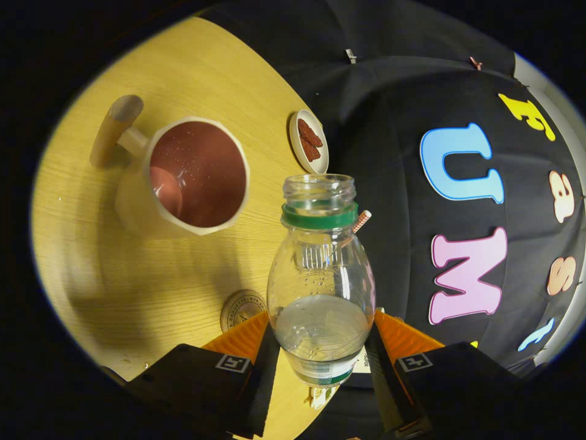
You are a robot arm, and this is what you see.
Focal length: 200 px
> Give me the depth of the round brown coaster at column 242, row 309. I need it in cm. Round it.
Around 23 cm
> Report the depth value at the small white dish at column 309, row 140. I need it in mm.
Around 526 mm
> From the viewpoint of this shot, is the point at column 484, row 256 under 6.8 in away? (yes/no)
No
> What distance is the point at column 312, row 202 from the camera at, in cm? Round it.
Around 8 cm
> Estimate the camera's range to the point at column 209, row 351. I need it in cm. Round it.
Around 7 cm
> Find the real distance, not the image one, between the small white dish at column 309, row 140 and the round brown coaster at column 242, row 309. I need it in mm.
Around 500 mm
